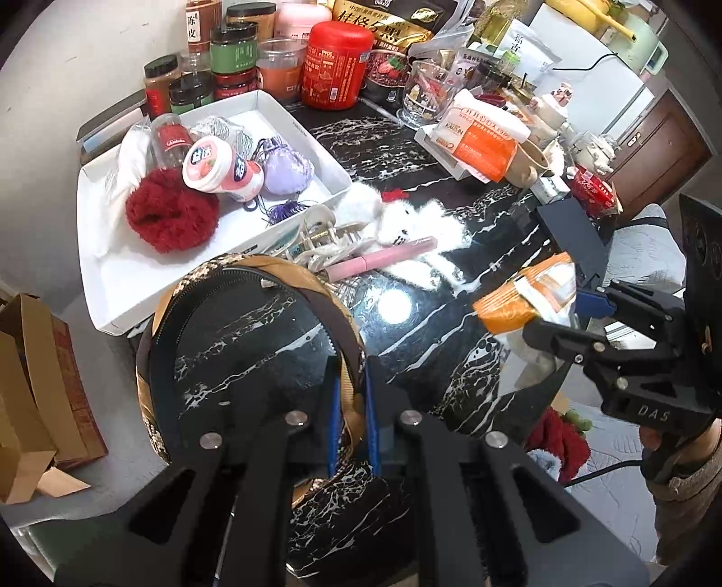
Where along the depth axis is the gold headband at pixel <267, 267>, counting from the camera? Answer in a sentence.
From the viewpoint of this photo, the gold headband at pixel <267, 267> is 11.1 cm away.
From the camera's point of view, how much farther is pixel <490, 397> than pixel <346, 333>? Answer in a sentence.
Depth-wise, pixel <490, 397> exceeds pixel <346, 333> by 16.4 cm.
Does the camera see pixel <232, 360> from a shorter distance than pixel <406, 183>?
Yep.
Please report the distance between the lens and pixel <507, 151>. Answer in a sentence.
From where the picture was taken, pixel <507, 151> is about 33.9 cm away.
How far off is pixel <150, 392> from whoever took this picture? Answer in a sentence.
From where the picture was taken, pixel <150, 392> is about 11.7 cm away.
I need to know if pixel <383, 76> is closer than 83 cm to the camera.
Yep.
